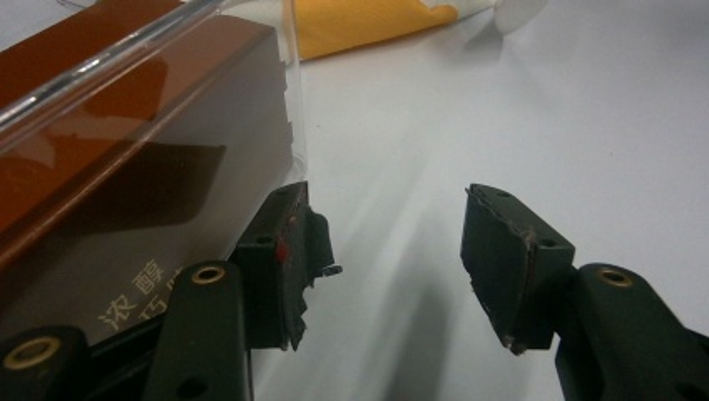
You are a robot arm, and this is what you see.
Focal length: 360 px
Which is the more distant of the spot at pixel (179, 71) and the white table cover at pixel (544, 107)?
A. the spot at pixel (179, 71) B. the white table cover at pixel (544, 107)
B. the white table cover at pixel (544, 107)
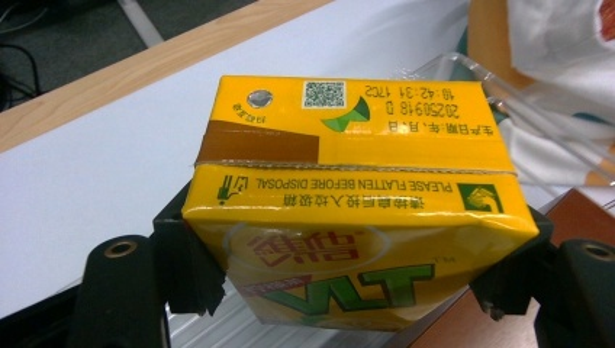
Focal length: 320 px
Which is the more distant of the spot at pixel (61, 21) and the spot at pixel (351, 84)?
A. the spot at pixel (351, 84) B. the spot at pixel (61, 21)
B. the spot at pixel (61, 21)
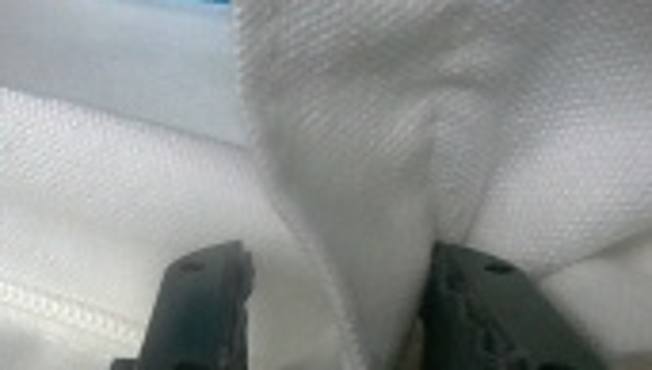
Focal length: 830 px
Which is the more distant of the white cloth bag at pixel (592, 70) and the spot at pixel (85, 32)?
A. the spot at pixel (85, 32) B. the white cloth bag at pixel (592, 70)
A. the spot at pixel (85, 32)
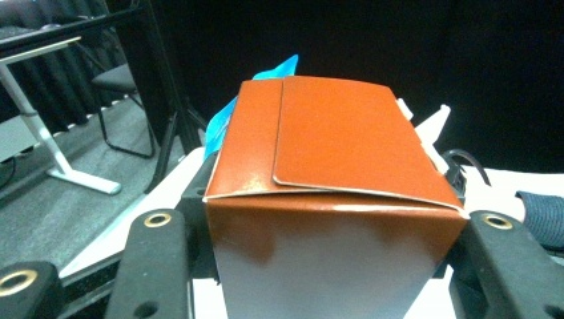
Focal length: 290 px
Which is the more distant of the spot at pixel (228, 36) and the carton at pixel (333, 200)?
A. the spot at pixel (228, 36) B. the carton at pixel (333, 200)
A. the spot at pixel (228, 36)
